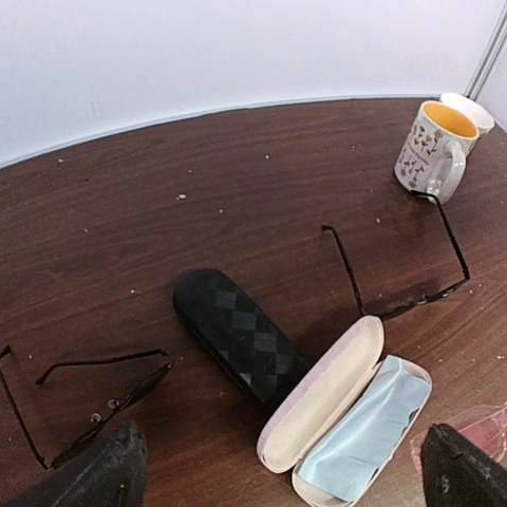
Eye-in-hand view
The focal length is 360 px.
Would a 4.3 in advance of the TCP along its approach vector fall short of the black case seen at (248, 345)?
Yes.
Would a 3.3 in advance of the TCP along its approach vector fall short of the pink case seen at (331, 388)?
Yes.
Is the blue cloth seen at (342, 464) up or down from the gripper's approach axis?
down
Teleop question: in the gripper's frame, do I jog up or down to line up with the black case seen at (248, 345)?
down
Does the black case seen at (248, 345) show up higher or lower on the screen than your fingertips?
Higher.
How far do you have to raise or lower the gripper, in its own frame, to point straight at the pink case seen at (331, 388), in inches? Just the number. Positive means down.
5.1
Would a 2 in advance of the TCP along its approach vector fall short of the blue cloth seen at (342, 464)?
Yes.
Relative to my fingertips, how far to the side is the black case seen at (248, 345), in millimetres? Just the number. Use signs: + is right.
-30
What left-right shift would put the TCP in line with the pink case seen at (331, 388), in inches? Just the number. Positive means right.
1.6
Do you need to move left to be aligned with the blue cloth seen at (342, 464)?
No.
